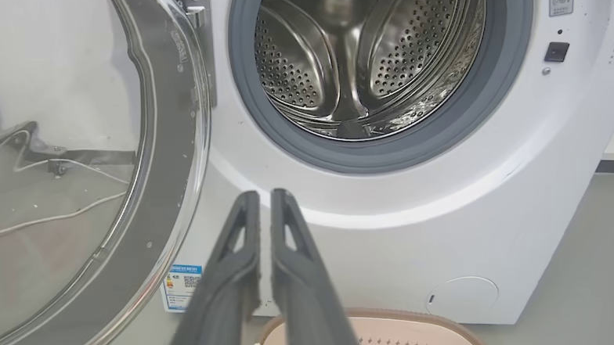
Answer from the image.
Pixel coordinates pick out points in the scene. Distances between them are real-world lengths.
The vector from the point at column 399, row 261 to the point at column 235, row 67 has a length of 0.375 meters.
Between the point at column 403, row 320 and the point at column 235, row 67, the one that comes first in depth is the point at column 235, row 67.
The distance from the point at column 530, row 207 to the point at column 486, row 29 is 0.254 meters.
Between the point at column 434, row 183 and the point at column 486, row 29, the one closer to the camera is the point at column 486, row 29.
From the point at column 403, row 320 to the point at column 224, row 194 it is 0.303 meters.
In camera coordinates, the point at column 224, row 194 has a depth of 0.521 meters.
